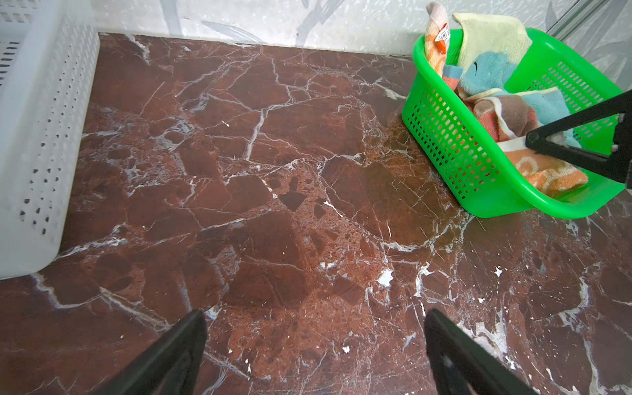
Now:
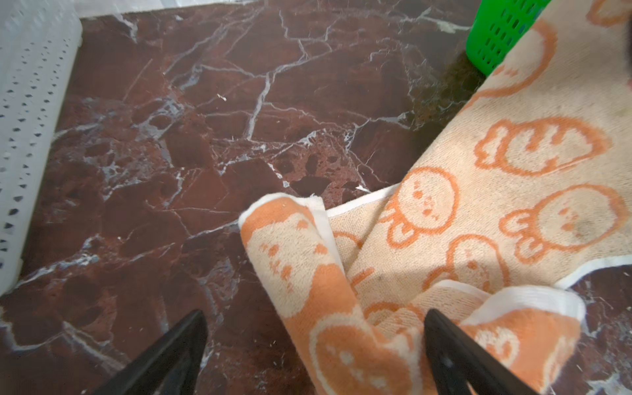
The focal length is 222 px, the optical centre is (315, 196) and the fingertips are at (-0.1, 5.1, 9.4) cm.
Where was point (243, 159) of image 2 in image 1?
[243, 174]
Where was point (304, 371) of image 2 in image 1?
[285, 321]
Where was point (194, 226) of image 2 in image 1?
[205, 221]
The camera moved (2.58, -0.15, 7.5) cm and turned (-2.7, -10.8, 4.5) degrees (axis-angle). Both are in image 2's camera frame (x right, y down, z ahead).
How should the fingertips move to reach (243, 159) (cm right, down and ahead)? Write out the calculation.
Match in image 1: (243, 174)
Lens distortion: small
Without the rotation = (243, 174) rotated by (2.7, 10.8, -4.5) degrees = (285, 168)
Disparity in x = 285 - 243 = 42 px
Pixels from centre = 285 - 315 = -30 px
Depth = (focal length · move right - pixels from centre · move ahead) / disparity = (222 · 2.58 - (-30) · 7.5) / 42 = (572.76 - (-225)) / 42 = 797.76 / 42 = 19.0 cm
Right of the camera ≈ -6.1 cm
Down from the camera ≈ -3.0 cm
Offset = (right, down, depth) - fingertips = (-6.1, -3.0, 19.0) - (-0.1, 5.1, 9.4) = (-6.0, -8.1, 9.6) cm
If I closed now, would that point be between the fingertips? no
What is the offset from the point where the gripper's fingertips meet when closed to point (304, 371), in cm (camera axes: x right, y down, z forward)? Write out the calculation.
Match in image 1: (285, 321)
Lens distortion: small
Without the rotation = (285, 321) rotated by (2.7, 10.8, -4.5) degrees = (336, 307)
Disparity in y = 307 - 371 = -64 px
Pixels from centre = 307 - 196 = 111 px
Depth = (focal length · move down - pixels from centre · move ahead) / disparity = (222 · (-0.15) - 111 · 7.5) / (-64) = (-33.3 - 832.5) / (-64) = -865.8 / (-64) = 13.5 cm
Right of the camera ≈ -0.6 cm
Down from the camera ≈ 10.0 cm
Offset = (right, down, depth) - fingertips = (-0.6, 10.0, 13.5) - (-0.1, 5.1, 9.4) = (-0.5, 4.9, 4.1) cm
If I closed now, would that point be between the fingertips? no
